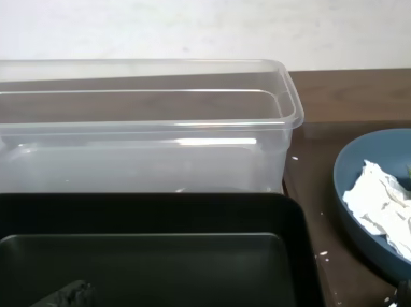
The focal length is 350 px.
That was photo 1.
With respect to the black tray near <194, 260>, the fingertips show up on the right side of the frame.
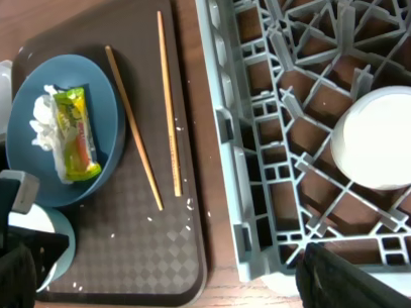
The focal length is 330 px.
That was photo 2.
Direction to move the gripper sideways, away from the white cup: left.
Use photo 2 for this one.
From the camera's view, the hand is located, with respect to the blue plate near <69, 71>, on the right.
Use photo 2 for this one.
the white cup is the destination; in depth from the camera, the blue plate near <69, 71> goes closer
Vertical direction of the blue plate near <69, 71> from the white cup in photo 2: up
